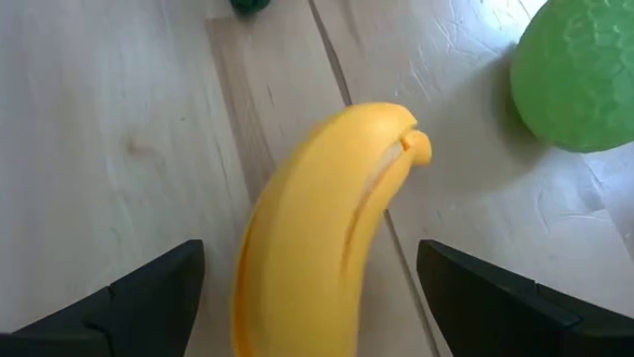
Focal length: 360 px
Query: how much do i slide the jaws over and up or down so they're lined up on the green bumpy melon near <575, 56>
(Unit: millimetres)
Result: 77 mm right and 58 mm up, roughly.
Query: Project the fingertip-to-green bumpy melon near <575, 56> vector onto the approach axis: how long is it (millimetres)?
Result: Looks like 19 mm.
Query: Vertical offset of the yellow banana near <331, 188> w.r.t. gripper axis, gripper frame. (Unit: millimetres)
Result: Just 26 mm up.
